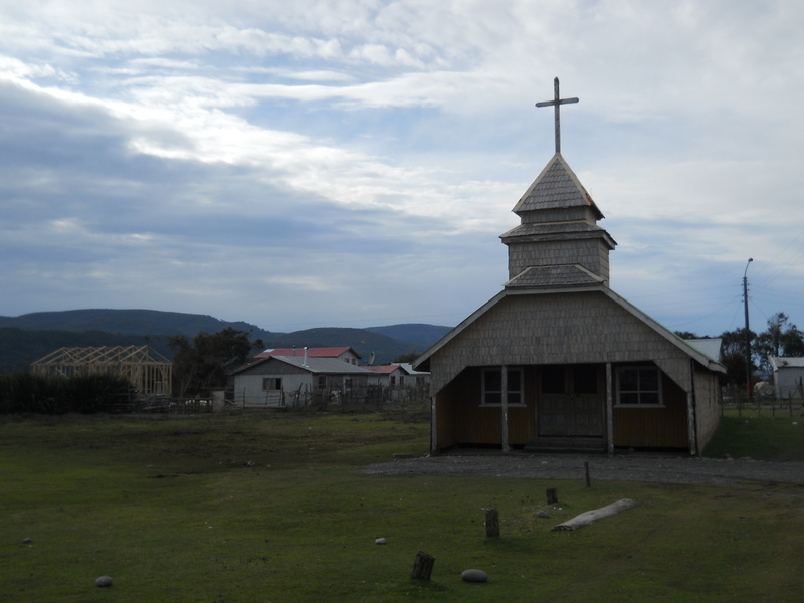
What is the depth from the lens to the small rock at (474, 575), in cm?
917.8
